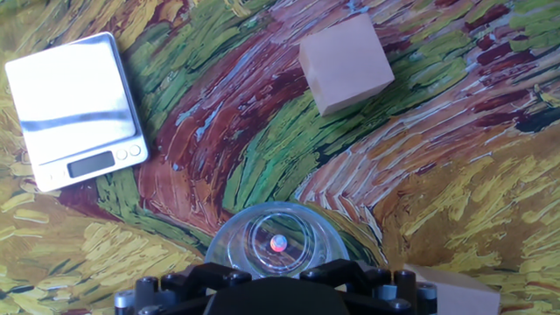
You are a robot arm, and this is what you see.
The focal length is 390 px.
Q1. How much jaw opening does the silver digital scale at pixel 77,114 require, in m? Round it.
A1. approx. 0.10 metres

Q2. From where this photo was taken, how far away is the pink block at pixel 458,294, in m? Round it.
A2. approx. 0.30 metres

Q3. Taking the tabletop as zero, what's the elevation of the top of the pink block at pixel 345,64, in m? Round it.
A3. approx. 0.06 metres

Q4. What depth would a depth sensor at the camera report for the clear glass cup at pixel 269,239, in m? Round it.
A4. approx. 0.36 metres

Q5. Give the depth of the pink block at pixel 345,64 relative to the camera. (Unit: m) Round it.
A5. approx. 0.31 metres

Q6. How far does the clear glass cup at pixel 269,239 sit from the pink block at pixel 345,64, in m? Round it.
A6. approx. 0.17 metres

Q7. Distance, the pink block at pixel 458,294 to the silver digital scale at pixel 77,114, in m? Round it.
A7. approx. 0.36 metres

